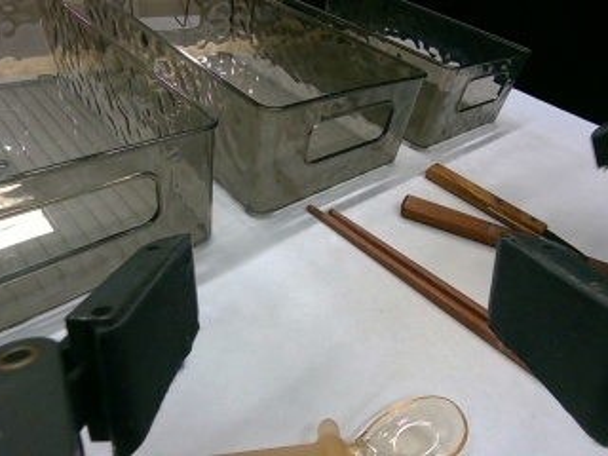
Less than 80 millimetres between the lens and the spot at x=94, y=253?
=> No.
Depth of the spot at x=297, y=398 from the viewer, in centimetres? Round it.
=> Approx. 18 centimetres.
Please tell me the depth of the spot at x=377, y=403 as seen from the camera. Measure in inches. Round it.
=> Approx. 7 inches.
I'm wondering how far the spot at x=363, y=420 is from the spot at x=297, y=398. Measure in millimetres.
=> Approx. 30 millimetres.
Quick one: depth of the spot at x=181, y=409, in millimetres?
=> Approx. 169 millimetres.
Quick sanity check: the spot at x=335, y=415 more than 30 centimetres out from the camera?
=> No.
